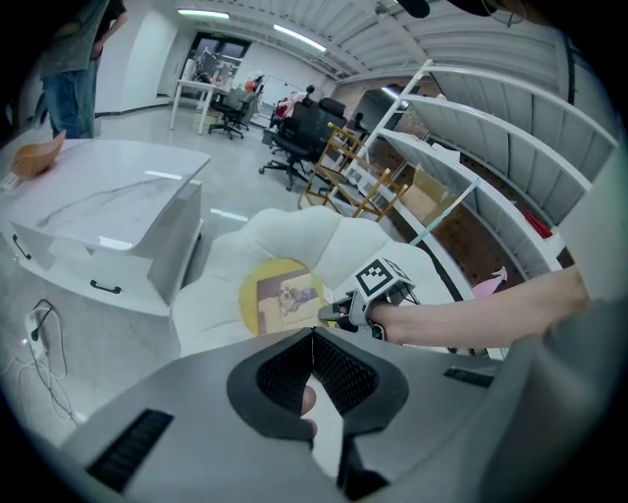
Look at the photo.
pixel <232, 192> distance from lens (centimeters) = 108
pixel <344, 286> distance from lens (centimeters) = 58
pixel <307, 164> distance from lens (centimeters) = 228
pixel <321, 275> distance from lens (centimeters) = 62
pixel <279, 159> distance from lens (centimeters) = 219
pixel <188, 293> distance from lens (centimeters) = 33
